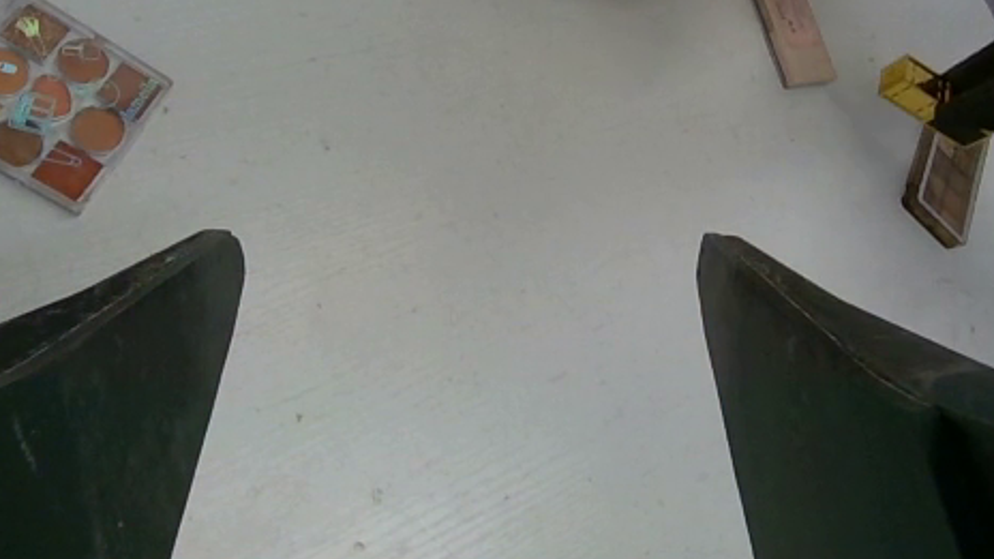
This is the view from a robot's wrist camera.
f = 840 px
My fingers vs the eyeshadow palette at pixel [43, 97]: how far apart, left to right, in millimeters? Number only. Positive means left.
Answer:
172
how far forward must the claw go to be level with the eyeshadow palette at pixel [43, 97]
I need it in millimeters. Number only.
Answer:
141
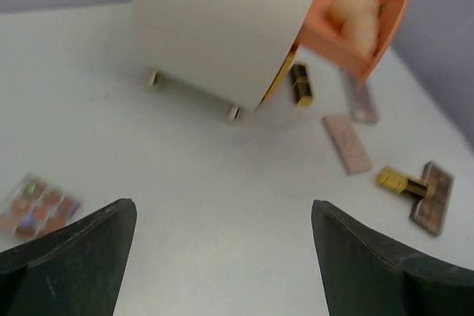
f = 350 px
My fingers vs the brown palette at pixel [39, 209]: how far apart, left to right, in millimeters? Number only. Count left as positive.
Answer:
209
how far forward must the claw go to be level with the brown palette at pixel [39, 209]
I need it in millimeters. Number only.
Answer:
120
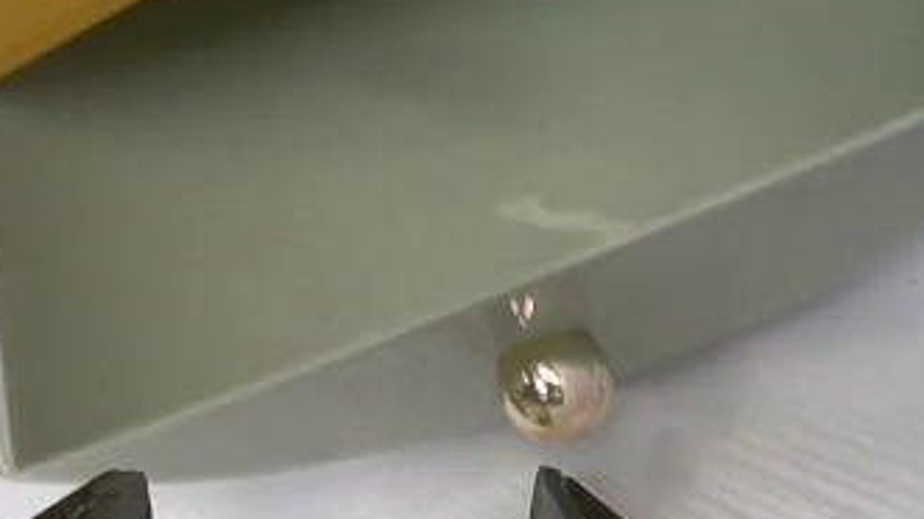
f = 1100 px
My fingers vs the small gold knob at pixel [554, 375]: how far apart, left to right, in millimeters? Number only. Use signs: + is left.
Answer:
-38
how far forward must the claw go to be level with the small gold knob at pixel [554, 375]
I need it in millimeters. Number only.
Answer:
51
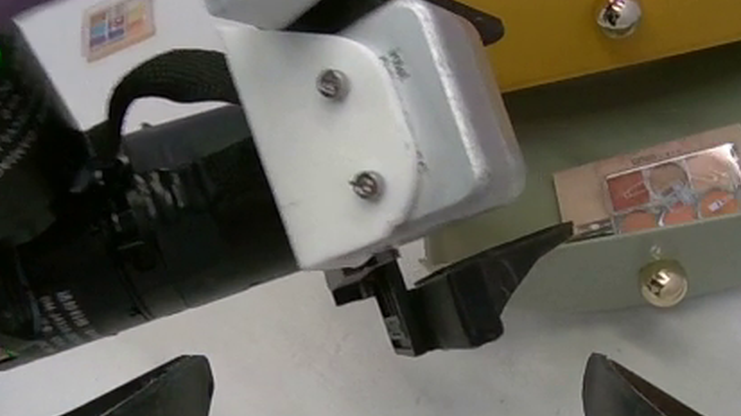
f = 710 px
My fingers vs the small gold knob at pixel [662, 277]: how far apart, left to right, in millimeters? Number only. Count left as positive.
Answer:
-116
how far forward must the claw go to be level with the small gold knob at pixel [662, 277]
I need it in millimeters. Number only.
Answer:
133
